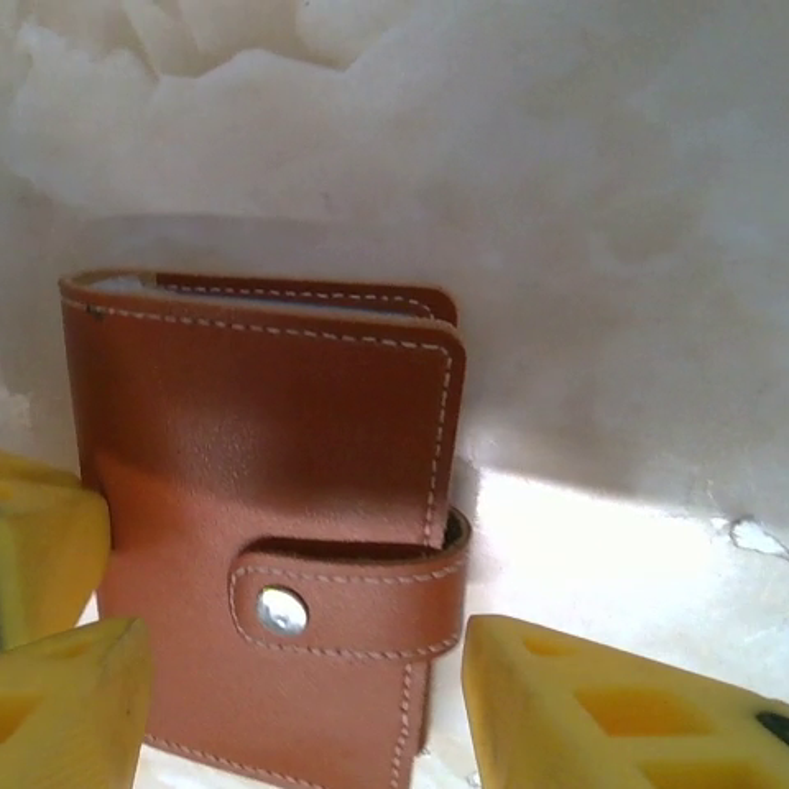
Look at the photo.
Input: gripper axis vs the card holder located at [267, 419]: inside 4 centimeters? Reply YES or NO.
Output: YES
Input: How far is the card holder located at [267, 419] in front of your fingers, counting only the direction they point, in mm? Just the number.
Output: 24
